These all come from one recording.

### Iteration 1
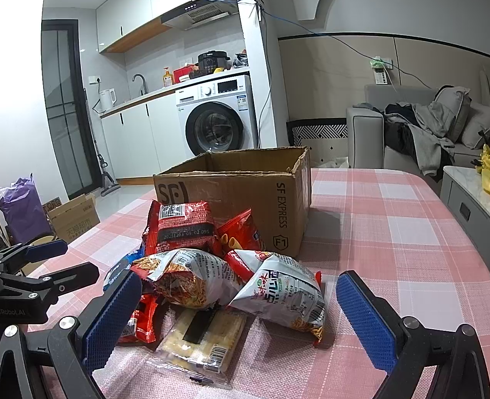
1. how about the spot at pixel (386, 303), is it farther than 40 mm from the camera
Yes
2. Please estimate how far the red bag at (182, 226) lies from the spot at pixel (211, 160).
Estimated: 269 mm.

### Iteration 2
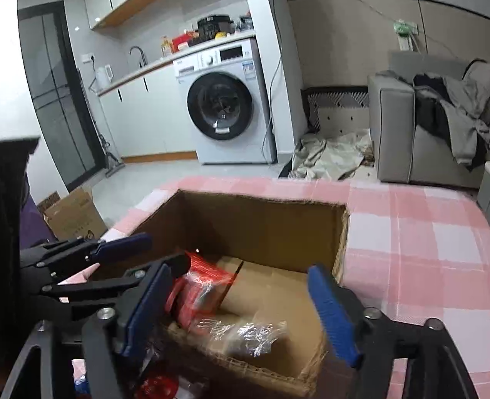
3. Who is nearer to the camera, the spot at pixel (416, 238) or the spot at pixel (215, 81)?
The nearer one is the spot at pixel (416, 238).
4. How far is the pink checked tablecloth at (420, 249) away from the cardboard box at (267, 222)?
About 231 mm apart.

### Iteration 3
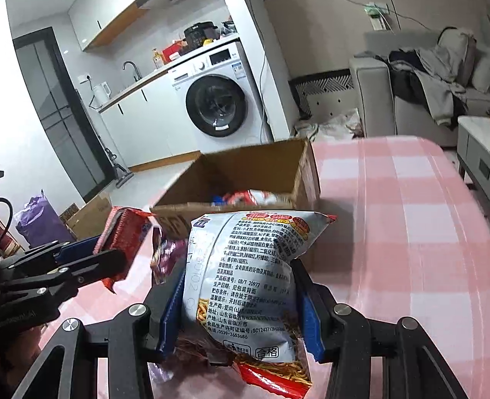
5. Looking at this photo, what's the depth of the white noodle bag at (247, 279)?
It's about 84 mm away.
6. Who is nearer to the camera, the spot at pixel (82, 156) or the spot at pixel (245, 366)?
Should be the spot at pixel (245, 366).
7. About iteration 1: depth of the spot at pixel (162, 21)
It's roughly 1879 mm from the lens.

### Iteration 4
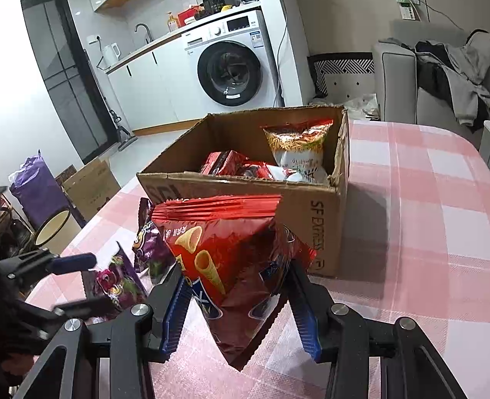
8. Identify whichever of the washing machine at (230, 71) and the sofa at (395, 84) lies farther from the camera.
The farther one is the washing machine.

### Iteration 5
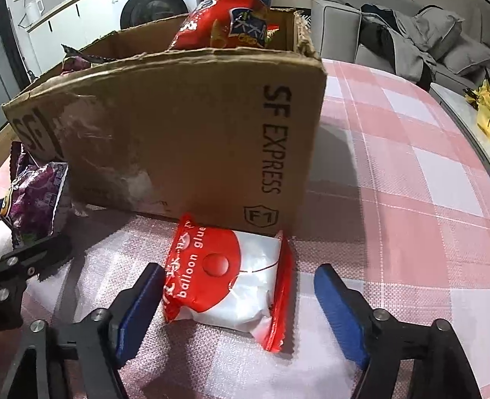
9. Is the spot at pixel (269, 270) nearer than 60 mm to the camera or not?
No
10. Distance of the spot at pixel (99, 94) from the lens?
About 87 mm.
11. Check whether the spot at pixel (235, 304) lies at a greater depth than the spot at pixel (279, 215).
No
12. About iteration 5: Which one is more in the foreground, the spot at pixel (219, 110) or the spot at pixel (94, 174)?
The spot at pixel (219, 110) is the nearer one.
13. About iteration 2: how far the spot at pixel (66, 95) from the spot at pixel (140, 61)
About 989 mm apart.
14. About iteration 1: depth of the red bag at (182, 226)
That's 234 mm.
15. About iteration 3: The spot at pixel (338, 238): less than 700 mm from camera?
Yes
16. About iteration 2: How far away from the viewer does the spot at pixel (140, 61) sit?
Around 2328 mm.
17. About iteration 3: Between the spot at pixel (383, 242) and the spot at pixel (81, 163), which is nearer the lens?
The spot at pixel (383, 242), I think.
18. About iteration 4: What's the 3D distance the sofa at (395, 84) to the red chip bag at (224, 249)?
Straight line: 1425 mm.
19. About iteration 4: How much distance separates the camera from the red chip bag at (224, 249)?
It's roughly 85 mm from the lens.
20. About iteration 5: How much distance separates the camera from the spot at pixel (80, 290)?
That's 128 mm.
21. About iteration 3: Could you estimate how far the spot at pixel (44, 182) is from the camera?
About 1358 mm from the camera.
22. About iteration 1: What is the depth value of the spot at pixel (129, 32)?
That's 2030 mm.
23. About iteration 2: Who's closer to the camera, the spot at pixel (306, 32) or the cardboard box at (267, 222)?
Pretty sure it's the cardboard box at (267, 222).
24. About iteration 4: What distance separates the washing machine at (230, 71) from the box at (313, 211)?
That's roughly 1872 mm.
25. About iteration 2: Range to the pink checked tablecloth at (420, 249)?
263 mm from the camera.
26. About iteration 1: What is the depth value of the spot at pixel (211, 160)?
Its depth is about 481 mm.
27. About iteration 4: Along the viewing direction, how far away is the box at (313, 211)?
About 172 mm from the camera.
